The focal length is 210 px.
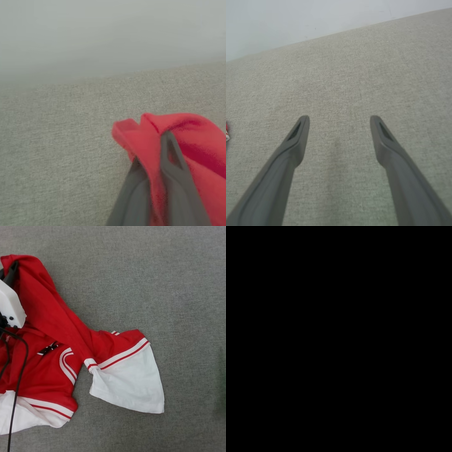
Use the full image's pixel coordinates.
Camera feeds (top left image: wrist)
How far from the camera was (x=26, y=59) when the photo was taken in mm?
384

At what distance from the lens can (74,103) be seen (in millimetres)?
243

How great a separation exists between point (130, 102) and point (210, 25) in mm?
233

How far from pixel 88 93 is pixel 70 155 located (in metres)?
0.080

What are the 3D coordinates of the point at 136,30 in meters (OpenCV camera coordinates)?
(0.038, -0.135, 0.350)

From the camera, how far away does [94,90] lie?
0.255m

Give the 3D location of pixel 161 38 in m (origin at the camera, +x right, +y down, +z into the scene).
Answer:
(0.082, -0.130, 0.363)

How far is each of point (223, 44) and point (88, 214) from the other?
0.374 metres

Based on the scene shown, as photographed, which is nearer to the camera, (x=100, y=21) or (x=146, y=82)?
(x=146, y=82)

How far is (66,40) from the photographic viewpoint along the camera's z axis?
0.361 m

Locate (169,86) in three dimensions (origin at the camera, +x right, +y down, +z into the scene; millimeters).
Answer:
(66, -32, 246)

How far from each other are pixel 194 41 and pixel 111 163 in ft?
0.963

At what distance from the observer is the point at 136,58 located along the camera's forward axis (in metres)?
0.392

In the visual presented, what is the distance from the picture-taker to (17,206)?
0.569 feet

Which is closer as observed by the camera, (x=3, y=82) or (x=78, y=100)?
(x=78, y=100)

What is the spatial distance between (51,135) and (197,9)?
28.8 centimetres

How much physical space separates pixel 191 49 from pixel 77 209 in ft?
1.103

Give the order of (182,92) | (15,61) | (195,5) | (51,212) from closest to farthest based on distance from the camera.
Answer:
(51,212), (182,92), (195,5), (15,61)

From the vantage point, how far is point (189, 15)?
13.08 inches

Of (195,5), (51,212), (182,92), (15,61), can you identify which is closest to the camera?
(51,212)

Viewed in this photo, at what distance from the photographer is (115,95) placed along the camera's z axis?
0.245 metres

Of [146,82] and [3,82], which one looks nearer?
[146,82]

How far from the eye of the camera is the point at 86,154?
0.641 ft
